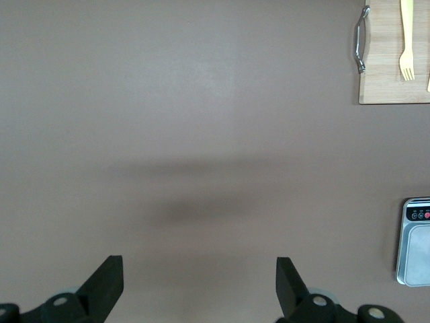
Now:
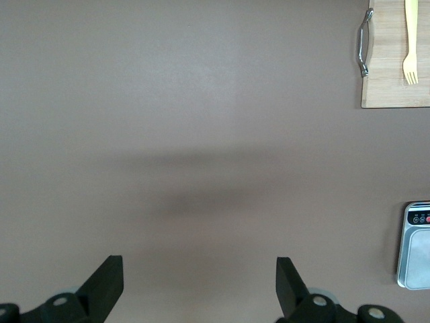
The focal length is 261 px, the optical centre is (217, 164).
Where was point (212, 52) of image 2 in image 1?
[211, 47]
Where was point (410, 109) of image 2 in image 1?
[407, 105]
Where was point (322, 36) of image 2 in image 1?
[319, 33]
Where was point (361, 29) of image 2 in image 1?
[358, 26]
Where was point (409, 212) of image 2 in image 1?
[407, 209]
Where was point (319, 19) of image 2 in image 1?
[316, 16]
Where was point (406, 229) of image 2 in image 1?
[404, 226]
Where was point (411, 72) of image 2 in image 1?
[407, 68]
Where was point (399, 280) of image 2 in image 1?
[398, 278]
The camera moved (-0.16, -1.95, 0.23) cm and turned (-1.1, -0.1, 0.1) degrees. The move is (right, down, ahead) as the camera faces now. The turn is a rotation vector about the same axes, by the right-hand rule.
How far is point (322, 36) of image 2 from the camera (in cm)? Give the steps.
Match in image 1: (319, 33)
Lens distortion: small
Without the rotation = (319, 33) rotated by (1.1, 0.1, -0.1) degrees = (320, 26)
Parallax in y = 26 - 36 = -10 px
Pixels from centre = 26 - 164 = -138 px
Depth = (focal length * move down - pixels from centre * move ahead) / parallax = (261 * (-1.95) - (-138) * 0.23) / (-10) = (-508.95 - (-31.74)) / (-10) = -477.21 / (-10) = 47.7 cm
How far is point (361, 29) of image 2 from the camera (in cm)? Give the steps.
Match in image 1: (358, 26)
Lens distortion: small
Without the rotation = (358, 26) rotated by (1.1, 0.1, -0.1) degrees = (360, 19)
Parallax in y = 19 - 29 = -10 px
Pixels from centre = 19 - 164 = -145 px
Depth = (focal length * move down - pixels from centre * move ahead) / parallax = (261 * (-1.95) - (-145) * 0.23) / (-10) = (-508.95 - (-33.35)) / (-10) = -475.6 / (-10) = 47.6 cm
